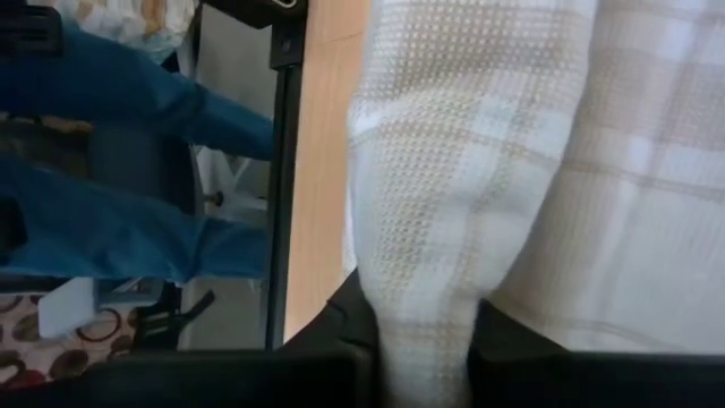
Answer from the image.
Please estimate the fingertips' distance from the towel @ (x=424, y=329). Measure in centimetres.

4.2

